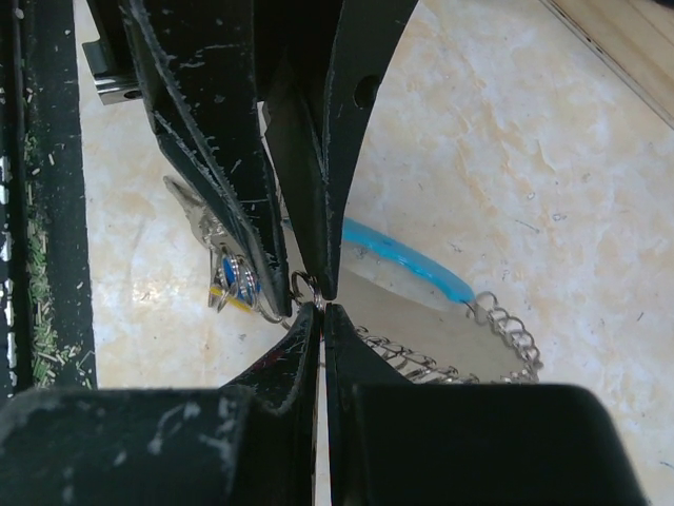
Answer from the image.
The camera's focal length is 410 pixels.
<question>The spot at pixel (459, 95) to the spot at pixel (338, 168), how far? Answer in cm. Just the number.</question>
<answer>21.0</answer>
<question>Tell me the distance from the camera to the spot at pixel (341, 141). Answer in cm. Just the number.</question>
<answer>11.3</answer>
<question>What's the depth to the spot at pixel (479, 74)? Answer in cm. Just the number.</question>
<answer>29.3</answer>
